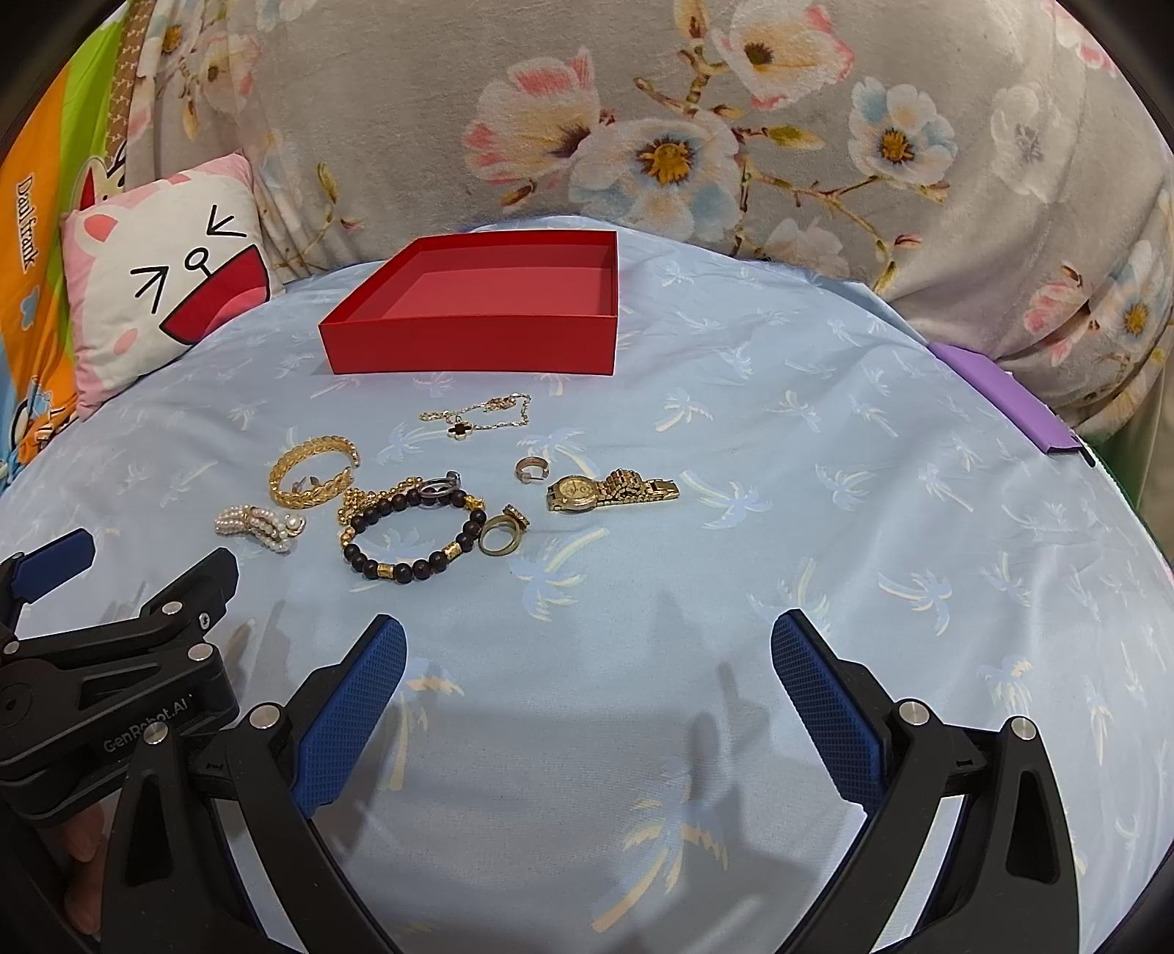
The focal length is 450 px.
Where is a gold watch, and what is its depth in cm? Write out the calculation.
Position in the image: (572, 494)
Edge pixels: (547, 497), (672, 481)
Apparent size = √((672 − 547)² + (497 − 481)²) = 126 px
Real size ≈ 6.6 cm
Depth = focal length × real size ÷ apparent size = 450 × 6.6 ÷ 126 = 23.6 cm
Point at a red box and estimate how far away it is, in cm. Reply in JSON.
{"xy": [475, 299], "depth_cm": 42.9}
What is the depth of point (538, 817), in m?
0.111
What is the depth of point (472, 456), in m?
0.249
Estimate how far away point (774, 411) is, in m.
0.301
